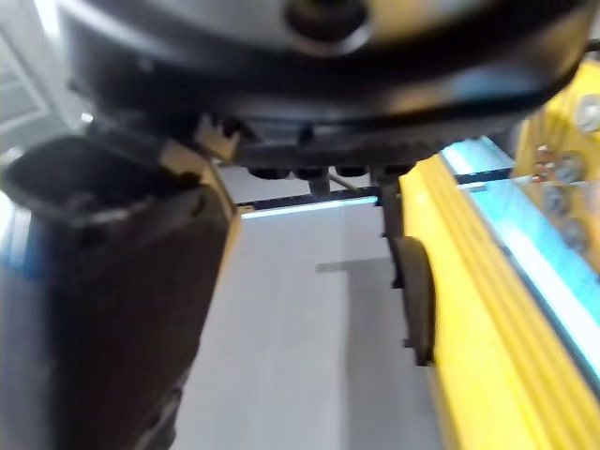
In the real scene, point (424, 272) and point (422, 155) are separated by 361 mm, point to point.
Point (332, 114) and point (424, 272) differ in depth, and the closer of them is point (332, 114).
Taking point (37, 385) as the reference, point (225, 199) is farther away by 21 mm.
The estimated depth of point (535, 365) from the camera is 199 mm.
